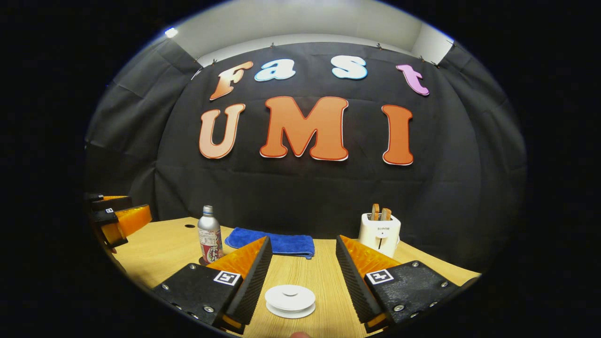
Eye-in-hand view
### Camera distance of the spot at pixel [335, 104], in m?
0.564

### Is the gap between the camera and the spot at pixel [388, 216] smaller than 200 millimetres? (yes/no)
no

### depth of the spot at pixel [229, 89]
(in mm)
652

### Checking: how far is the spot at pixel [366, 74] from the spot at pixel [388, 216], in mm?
726

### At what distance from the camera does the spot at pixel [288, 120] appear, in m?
0.595

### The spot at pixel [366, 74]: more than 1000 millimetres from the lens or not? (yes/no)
no

